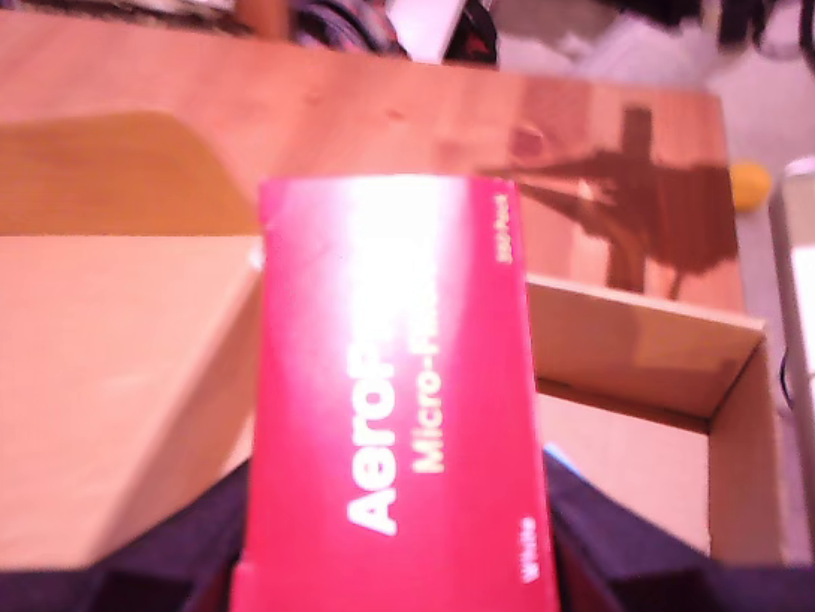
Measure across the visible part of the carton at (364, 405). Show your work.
True size ≈ 3.4 cm
Endpoints: (258, 408), (533, 402)
Apparent size = √((533 − 258)² + (408 − 402)²) = 275 px
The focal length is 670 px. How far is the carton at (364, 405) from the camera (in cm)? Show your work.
Distance from the camera = focal length × true size / apparent size = 670 × 3.4 / 275 = 8.3 cm
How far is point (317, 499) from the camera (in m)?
0.079
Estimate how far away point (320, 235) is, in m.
0.090
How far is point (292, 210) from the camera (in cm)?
9.2
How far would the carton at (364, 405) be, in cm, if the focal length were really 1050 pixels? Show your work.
Distance from the camera = focal length × true size / apparent size = 1050 × 3.4 / 275 = 13.0 cm
